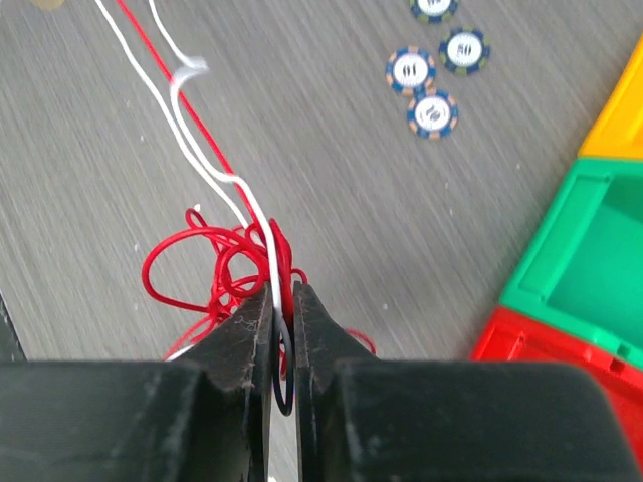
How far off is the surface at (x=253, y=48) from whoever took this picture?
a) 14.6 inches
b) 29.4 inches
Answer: a
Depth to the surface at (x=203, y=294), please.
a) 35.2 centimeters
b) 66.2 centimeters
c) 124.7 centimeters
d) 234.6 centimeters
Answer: a
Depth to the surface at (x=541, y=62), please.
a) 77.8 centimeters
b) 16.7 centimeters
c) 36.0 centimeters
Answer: c
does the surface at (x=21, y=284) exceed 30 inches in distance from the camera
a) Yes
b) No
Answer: b
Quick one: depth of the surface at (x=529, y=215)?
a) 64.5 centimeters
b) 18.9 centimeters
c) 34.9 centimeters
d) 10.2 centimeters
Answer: c
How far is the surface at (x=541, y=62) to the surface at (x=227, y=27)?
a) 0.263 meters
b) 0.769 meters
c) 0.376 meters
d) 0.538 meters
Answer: a
